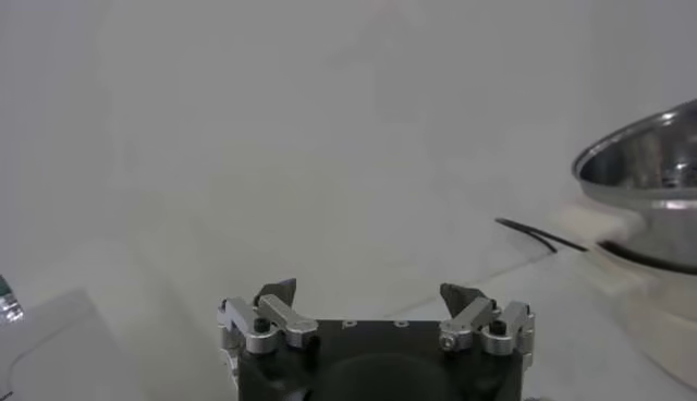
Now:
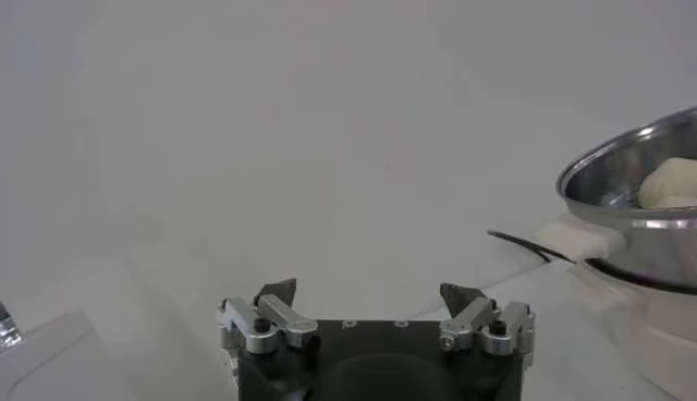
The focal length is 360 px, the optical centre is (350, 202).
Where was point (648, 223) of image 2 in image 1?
[668, 205]
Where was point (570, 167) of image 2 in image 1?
[585, 151]
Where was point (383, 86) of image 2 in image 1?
[394, 68]
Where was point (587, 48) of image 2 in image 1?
[603, 33]
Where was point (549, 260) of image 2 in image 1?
[556, 250]
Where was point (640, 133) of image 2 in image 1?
[660, 118]
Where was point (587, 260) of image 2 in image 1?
[602, 244]
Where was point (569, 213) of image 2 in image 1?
[584, 196]
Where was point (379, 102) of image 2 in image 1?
[389, 85]
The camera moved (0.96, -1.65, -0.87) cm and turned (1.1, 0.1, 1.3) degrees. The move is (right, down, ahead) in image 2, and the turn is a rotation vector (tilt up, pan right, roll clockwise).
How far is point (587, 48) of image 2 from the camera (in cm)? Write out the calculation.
Same point in image 1: (603, 33)
Lens distortion: small
Without the rotation = (603, 33) rotated by (-1.1, -0.1, -1.3) degrees = (596, 36)
Parallax in y = 36 - 48 = -12 px
Pixels from centre = 36 - 202 = -166 px
Depth = (focal length * move down - pixels from centre * move ahead) / parallax = (360 * (-1.65) - (-166) * (-0.87)) / (-12) = (-594 - 144.42) / (-12) = -738.42 / (-12) = 61.5 cm
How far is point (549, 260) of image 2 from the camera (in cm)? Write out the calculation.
Same point in image 1: (556, 250)
Lens distortion: small
Without the rotation = (556, 250) rotated by (-1.1, -0.1, -1.3) degrees = (557, 252)
Parallax in x = 557 - 549 = 8 px, too small to triangulate
Estimated depth ≈ 69.5 cm
